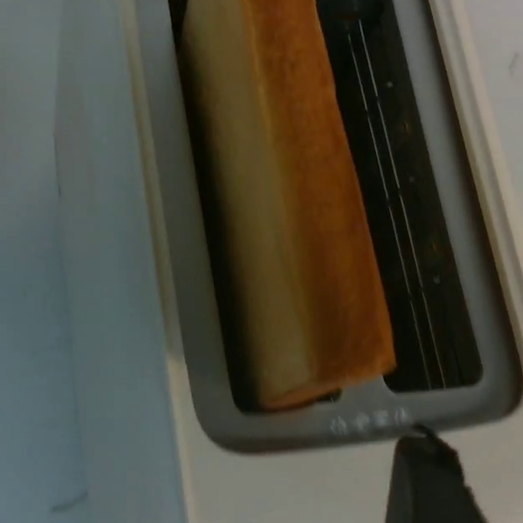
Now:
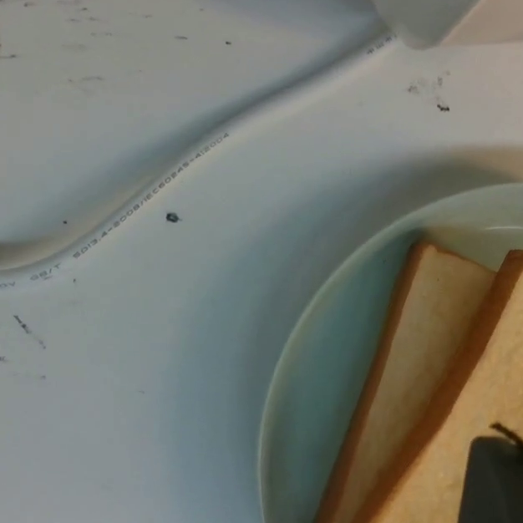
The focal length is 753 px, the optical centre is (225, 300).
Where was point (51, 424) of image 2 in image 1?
out of view
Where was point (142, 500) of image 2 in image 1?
out of view
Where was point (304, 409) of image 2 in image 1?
out of view
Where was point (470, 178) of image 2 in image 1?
out of view
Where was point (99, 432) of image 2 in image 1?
out of view
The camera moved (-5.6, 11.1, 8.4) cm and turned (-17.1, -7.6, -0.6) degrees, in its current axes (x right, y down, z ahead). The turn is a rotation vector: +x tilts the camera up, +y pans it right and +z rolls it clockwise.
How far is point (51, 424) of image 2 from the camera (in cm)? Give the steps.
Match in image 1: out of view, so can't triangulate
Depth: about 25.3 cm
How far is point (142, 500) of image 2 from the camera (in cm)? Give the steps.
Match in image 1: out of view, so can't triangulate
Depth: about 25.6 cm
